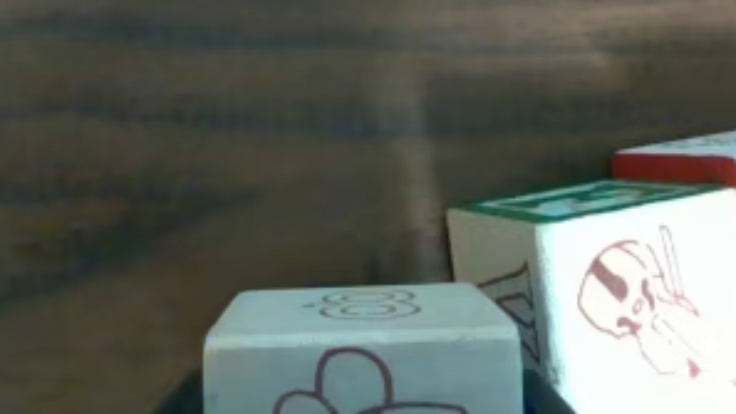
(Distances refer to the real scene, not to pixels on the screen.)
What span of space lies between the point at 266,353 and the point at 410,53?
59 millimetres

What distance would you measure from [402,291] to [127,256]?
0.039 metres

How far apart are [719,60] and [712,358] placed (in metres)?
0.059

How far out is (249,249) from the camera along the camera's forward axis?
4.61 inches

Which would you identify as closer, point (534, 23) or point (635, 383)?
point (635, 383)

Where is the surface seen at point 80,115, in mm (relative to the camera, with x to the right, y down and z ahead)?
(-39, -13, 109)

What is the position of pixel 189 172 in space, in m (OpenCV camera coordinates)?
(-0.025, -0.005, 0.114)

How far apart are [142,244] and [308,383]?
4.3 centimetres

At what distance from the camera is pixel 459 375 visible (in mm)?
81

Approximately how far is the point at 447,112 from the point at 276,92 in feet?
0.089

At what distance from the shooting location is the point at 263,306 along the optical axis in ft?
0.311

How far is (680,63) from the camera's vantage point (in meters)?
0.137

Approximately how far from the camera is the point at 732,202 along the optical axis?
10.5cm

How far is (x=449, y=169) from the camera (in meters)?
0.125

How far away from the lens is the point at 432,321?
0.280 ft

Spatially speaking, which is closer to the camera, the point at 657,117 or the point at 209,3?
the point at 209,3

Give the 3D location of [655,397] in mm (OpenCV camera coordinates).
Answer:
(36, 24, 103)

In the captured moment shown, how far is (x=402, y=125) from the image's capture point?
0.402ft

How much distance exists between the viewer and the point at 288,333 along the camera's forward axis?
3.22 inches
